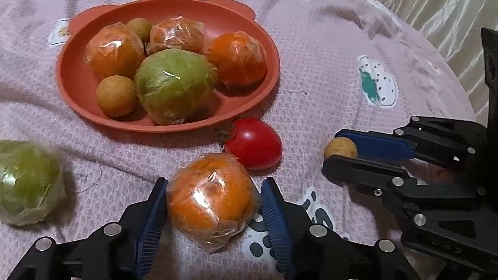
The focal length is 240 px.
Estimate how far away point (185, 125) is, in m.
0.125
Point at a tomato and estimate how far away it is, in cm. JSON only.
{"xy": [255, 143], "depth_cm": 12.3}
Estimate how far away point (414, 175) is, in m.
0.141
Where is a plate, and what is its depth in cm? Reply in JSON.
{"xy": [74, 96], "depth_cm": 12.7}
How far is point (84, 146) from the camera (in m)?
0.120
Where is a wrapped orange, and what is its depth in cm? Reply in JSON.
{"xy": [212, 204], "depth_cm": 9.6}
